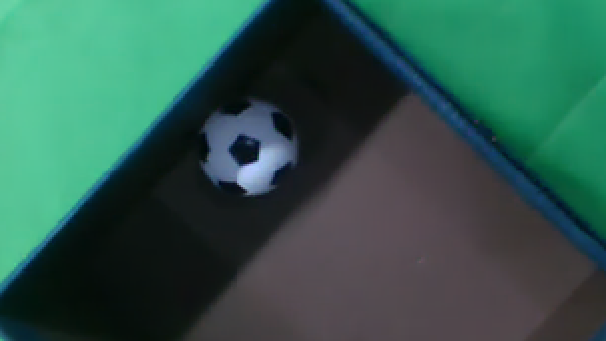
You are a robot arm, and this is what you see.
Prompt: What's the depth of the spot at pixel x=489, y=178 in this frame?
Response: 331 millimetres

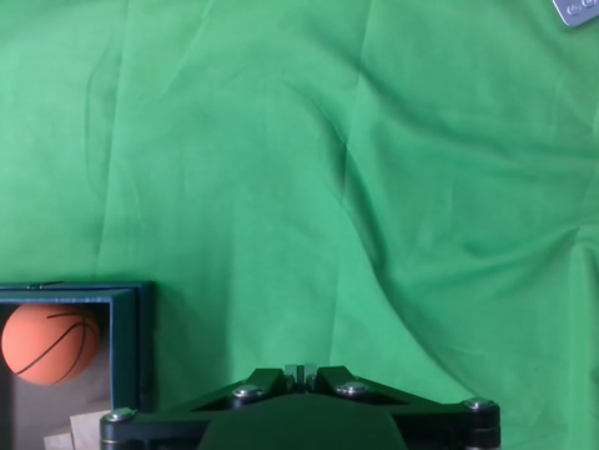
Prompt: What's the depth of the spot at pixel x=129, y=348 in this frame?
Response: 364 millimetres

